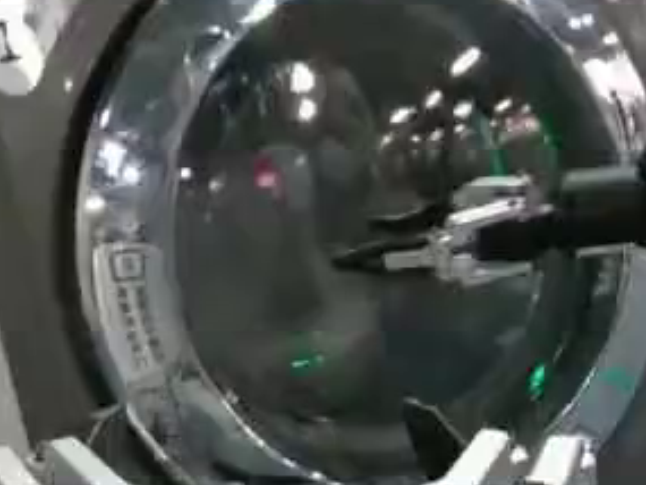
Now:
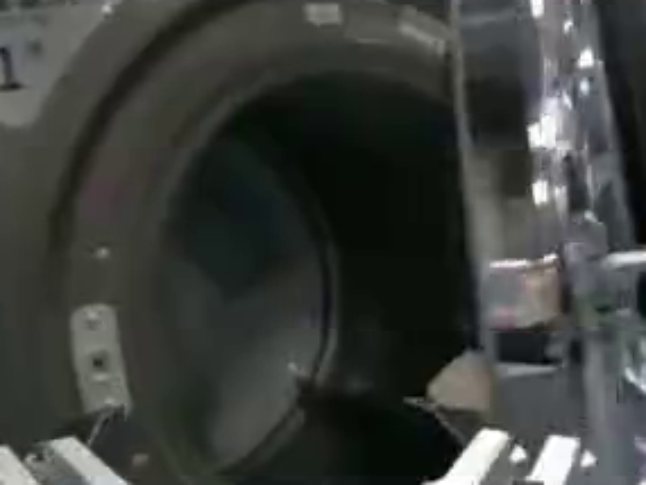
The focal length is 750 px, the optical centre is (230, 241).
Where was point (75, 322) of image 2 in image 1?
[88, 268]
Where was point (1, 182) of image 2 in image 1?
[11, 145]
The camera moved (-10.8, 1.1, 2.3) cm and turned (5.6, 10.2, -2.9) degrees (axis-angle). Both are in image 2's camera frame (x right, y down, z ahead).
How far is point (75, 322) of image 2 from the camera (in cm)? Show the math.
In image 1: (88, 268)
Lens distortion: small
Without the rotation = (88, 268) rotated by (-5.6, -10.2, 2.9) degrees = (-62, 334)
Disparity in x = -62 - 75 = -137 px
Pixels from centre = -62 - 230 = -292 px
Depth = (focal length * move right - pixels from centre * move ahead) / disparity = (750 * (-10.8) - (-292) * 2.3) / (-137) = (-8100 - (-671.6)) / (-137) = -7428.4 / (-137) = 54.2 cm
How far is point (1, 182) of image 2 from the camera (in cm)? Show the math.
In image 1: (11, 145)
Lens distortion: small
Without the rotation = (11, 145) rotated by (-5.6, -10.2, 2.9) degrees = (-137, 200)
Disparity in x = -137 - 1 = -138 px
Pixels from centre = -137 - 230 = -367 px
Depth = (focal length * move right - pixels from centre * move ahead) / disparity = (750 * (-10.8) - (-367) * 2.3) / (-138) = (-8100 - (-844.1)) / (-138) = -7255.9 / (-138) = 52.6 cm
